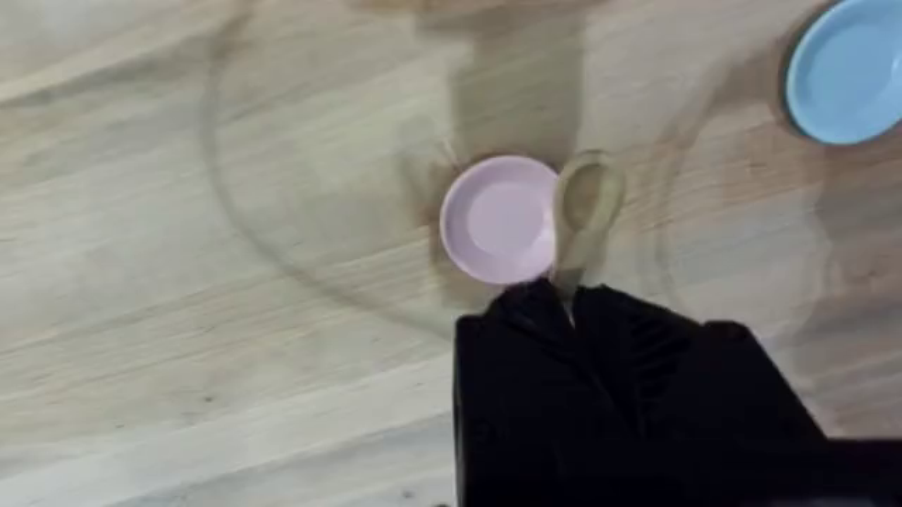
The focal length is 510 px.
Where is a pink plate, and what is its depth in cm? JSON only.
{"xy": [499, 199], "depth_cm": 30.2}
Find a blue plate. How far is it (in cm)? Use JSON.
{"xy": [843, 75], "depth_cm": 28.6}
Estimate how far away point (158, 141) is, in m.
0.289
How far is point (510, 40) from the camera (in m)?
0.278
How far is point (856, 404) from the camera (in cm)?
36.9
